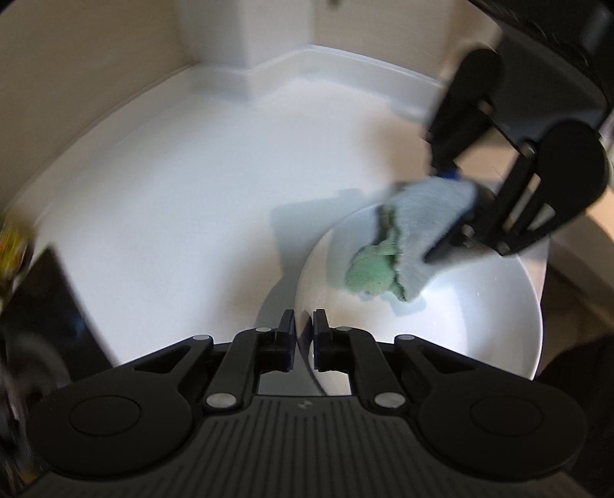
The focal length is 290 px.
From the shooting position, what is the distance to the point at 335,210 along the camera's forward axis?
296 mm

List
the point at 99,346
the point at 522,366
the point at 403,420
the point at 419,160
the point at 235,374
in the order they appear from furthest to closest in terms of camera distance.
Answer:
the point at 419,160 > the point at 99,346 > the point at 522,366 > the point at 235,374 > the point at 403,420

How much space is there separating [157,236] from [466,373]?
30.8 centimetres

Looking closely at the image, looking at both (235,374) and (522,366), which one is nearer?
(235,374)

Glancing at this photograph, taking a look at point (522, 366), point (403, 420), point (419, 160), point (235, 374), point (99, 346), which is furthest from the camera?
point (419, 160)

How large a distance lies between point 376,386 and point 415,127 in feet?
1.35

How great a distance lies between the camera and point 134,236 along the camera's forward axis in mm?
288

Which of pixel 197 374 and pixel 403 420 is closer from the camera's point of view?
pixel 403 420

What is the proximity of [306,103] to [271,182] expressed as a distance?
0.19 metres

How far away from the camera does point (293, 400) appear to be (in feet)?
0.20

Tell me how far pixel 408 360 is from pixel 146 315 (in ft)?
0.80

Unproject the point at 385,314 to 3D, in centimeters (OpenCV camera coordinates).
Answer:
(6.8, 5.0, 23.2)

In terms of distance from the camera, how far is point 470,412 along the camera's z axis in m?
0.05

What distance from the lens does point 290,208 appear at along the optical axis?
29.9 cm

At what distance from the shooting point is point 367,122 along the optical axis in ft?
1.26

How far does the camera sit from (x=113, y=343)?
225 mm

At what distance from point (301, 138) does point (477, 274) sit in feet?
0.90

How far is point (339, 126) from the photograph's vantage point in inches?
14.79

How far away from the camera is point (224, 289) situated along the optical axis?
255 mm

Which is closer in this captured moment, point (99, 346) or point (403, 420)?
point (403, 420)

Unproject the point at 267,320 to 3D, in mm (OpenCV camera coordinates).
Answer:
(-31, 56, 239)

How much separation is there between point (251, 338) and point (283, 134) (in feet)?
1.09

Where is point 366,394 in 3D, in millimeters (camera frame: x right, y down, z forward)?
(15, 33, 61)
